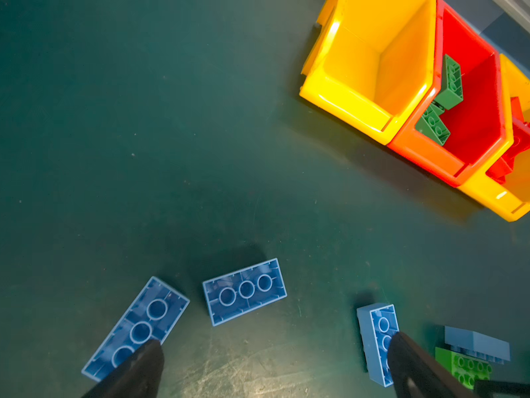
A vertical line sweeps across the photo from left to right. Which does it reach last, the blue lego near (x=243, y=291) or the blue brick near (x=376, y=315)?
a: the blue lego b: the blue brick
b
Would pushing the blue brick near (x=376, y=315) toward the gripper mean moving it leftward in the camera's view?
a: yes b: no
a
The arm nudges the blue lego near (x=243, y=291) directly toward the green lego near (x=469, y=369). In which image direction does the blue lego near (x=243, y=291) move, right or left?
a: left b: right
b
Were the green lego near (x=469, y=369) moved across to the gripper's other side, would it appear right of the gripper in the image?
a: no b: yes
a
